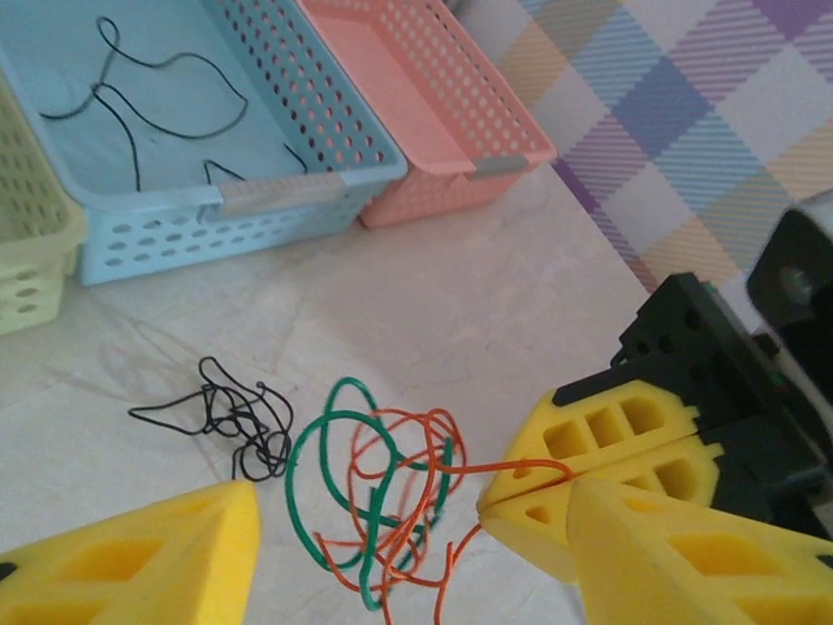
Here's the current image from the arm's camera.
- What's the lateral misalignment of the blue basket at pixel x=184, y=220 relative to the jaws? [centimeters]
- 11.9cm left
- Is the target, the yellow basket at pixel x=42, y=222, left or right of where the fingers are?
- left
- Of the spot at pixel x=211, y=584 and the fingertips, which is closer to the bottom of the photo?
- the spot at pixel x=211, y=584
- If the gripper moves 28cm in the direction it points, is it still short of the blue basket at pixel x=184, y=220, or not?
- no
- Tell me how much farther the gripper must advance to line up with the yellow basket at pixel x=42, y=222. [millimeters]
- 166mm
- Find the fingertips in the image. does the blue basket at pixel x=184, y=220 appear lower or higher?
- higher
